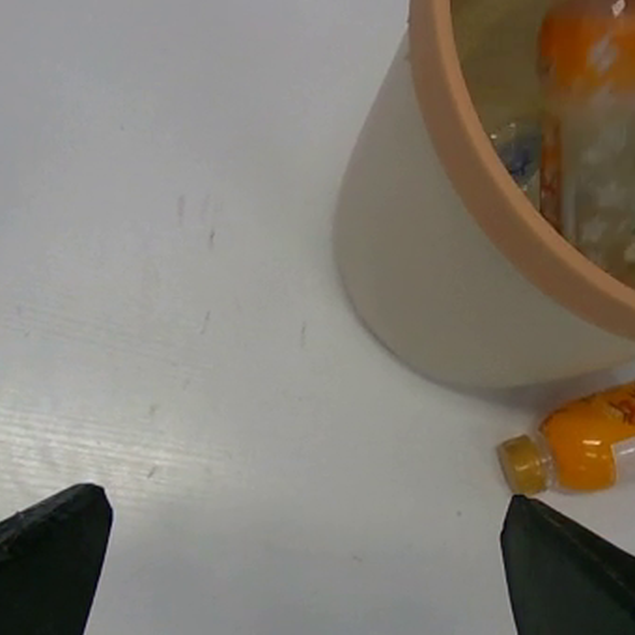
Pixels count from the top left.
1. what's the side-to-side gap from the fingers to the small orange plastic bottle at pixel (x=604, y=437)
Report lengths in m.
right: 0.173 m
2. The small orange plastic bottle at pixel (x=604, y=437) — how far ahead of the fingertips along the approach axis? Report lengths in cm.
20.1 cm
